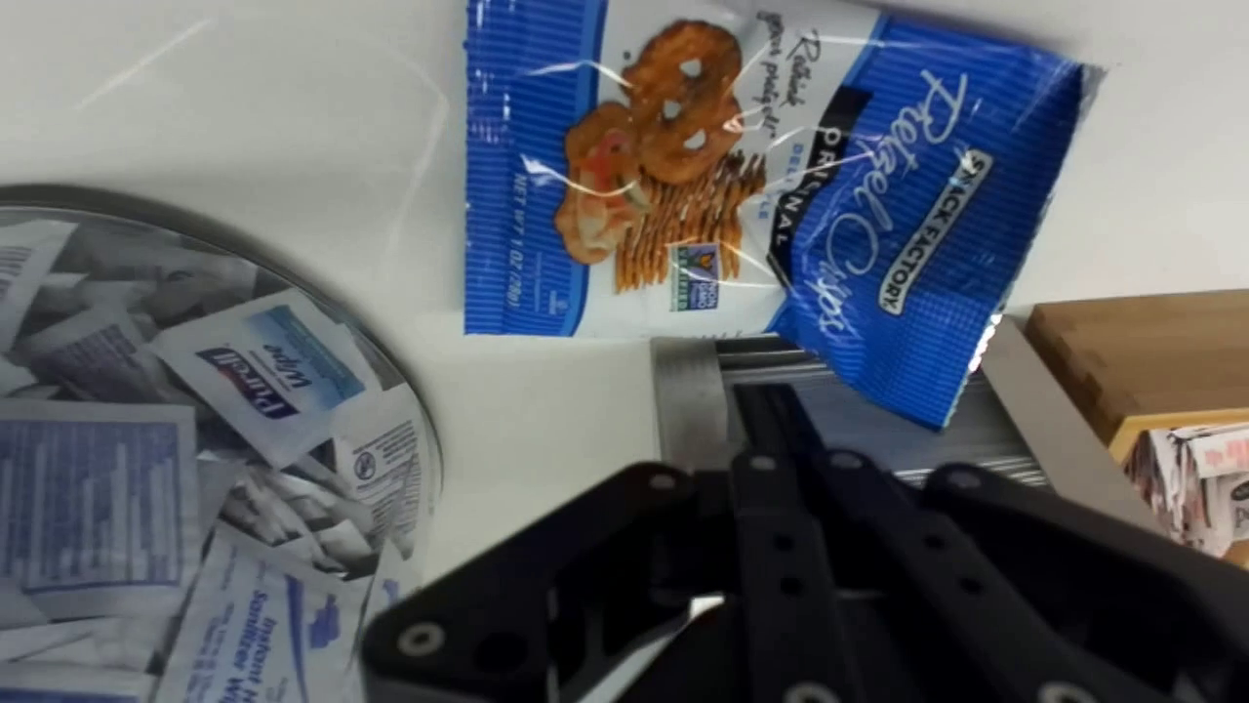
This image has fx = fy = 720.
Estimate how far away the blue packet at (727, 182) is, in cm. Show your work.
Actual size ≈ 16.1 cm
Edge pixels: (467, 130), (1031, 244)
Size in the image = sqrt((1031 - 467)^2 + (244 - 130)^2) = 575 px
Depth = focal length * actual size / size in the image = 720 * 16.1 / 575 = 20.2 cm
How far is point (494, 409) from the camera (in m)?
0.291
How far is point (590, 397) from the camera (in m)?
0.289
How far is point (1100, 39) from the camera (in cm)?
20.8
